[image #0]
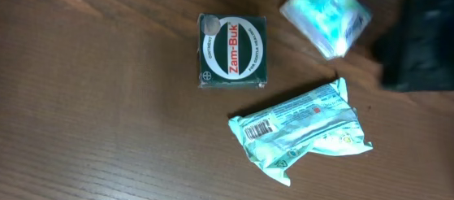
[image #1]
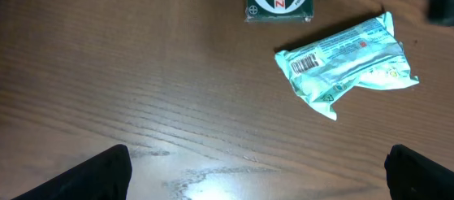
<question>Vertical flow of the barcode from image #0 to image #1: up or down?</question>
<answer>up</answer>
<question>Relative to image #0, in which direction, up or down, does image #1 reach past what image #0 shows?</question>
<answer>down</answer>
